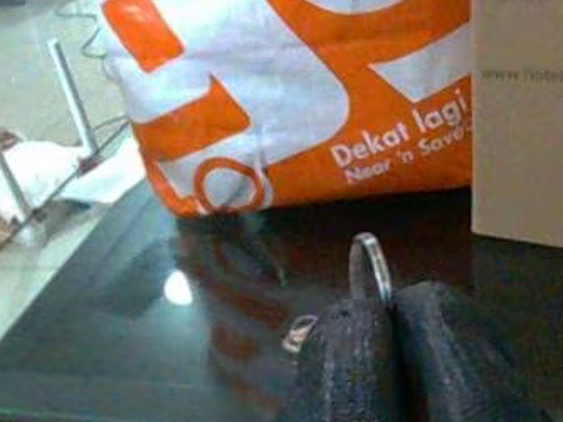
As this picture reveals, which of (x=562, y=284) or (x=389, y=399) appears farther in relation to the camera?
(x=562, y=284)

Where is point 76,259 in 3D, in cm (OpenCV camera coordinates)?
(-15.2, 3.7, 51.8)

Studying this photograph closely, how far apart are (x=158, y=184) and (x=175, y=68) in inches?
3.97

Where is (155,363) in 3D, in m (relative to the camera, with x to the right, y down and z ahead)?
(-0.074, 0.090, 0.402)

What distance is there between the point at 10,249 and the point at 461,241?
347 millimetres

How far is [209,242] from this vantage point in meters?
0.498

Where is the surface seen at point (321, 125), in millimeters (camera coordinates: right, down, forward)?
(27, -56, 448)

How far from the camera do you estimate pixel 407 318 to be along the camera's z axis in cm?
8.2

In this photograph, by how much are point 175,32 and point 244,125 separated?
0.238 feet

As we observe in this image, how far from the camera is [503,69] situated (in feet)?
1.218

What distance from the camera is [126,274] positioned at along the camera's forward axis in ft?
1.594

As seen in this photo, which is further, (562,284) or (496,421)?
(562,284)

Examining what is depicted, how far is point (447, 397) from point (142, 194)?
53.3 cm

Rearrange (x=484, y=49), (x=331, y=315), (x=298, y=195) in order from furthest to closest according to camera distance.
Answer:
1. (x=298, y=195)
2. (x=484, y=49)
3. (x=331, y=315)

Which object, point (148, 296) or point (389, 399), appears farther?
point (148, 296)

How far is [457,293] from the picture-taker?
0.086m

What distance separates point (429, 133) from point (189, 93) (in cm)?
16.2

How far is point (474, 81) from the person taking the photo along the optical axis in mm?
385

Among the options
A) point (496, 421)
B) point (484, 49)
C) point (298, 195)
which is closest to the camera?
point (496, 421)

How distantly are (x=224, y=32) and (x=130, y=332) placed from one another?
19.7 centimetres

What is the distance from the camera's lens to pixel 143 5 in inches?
17.85

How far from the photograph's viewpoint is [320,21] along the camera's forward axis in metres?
0.413

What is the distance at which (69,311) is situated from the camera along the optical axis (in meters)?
0.465
